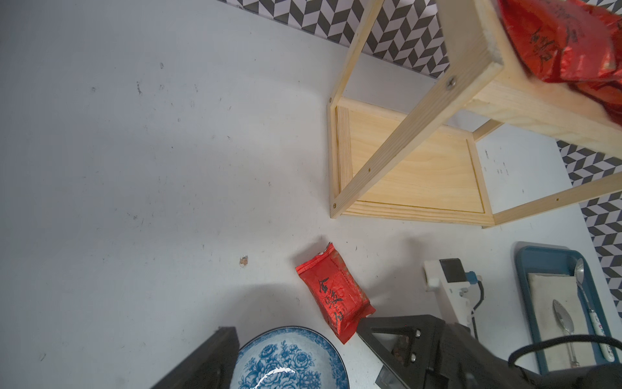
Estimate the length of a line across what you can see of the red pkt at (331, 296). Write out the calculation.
Real size ≈ 5.1 cm
Opposite edges: (318, 305), (355, 281)
Size in the image = √((355 - 318)² + (305 - 281)²) = 44 px
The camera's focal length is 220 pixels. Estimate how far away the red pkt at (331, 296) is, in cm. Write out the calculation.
Distance from the camera = focal length × real size / size in the image = 220 × 5.1 / 44 = 25.5 cm
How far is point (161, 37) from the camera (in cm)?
29.9
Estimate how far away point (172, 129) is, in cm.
26.9
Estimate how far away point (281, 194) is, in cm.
29.3
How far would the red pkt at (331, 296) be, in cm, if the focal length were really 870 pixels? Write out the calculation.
Distance from the camera = focal length × real size / size in the image = 870 × 5.1 / 44 = 100.8 cm
